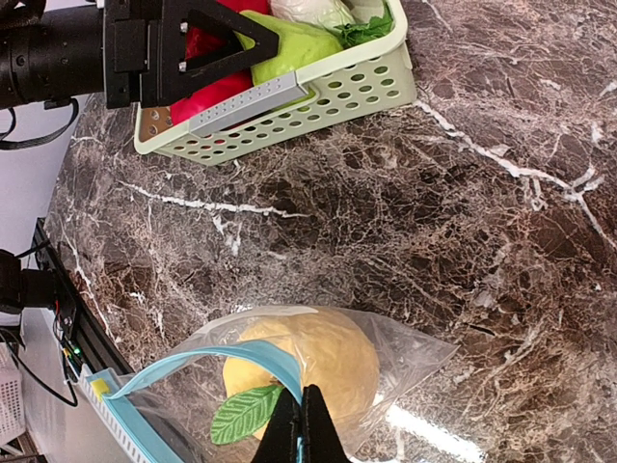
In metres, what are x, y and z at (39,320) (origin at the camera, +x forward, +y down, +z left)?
(0.488, 0.172, 0.507)

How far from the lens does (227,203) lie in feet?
0.93

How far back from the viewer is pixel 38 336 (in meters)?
0.49

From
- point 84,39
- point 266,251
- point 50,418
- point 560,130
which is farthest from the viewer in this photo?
point 50,418

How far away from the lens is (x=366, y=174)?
0.743ft

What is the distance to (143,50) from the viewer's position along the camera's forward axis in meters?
0.13

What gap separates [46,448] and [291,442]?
0.82m

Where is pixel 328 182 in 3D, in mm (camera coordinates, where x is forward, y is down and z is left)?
(240, -36, -21)

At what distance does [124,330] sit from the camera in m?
0.34

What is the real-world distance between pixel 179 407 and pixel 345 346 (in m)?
0.24

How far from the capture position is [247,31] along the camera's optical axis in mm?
165

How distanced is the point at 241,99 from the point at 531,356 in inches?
9.26

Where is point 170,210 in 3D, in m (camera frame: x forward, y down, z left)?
(0.321, -0.022, 0.133)

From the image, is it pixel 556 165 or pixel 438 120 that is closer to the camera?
pixel 556 165

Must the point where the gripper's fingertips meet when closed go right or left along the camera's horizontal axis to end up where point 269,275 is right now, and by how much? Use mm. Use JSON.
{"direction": "left", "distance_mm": 24}

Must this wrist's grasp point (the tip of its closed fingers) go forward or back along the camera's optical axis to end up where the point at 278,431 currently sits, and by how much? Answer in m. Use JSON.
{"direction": "back", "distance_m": 0.026}

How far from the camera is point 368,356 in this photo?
5.52 inches

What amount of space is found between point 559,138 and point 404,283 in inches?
5.70

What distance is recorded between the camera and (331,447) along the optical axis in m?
0.06

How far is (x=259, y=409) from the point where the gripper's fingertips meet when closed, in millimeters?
33

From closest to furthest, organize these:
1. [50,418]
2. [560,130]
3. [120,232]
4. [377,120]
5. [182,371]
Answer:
[560,130], [377,120], [182,371], [120,232], [50,418]

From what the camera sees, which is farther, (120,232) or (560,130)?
(120,232)

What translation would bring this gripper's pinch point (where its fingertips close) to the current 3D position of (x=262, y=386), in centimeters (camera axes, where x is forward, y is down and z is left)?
(2.9, 1.0, 1.5)

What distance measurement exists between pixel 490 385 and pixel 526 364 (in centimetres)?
2.7

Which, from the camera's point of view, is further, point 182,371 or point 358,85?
point 182,371

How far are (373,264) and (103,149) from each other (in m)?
0.42

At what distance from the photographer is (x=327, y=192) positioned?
23.9cm
